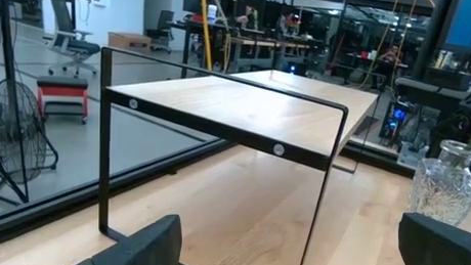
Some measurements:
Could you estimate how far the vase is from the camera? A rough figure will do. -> 38cm or so.
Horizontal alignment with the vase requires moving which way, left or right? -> Should be right.
